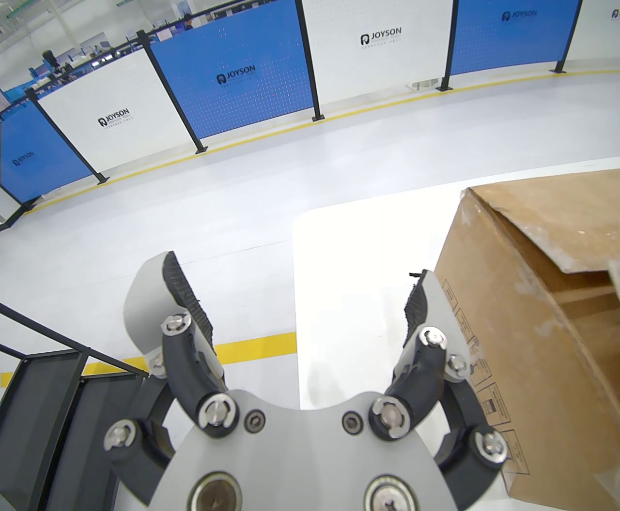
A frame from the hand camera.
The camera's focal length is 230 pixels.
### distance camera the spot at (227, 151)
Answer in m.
2.54m

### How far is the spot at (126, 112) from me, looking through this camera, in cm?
234cm

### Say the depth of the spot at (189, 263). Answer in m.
1.46m

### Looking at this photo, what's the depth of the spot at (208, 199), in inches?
76in

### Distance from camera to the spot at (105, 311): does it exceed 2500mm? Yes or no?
No

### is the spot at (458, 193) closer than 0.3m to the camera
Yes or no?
No

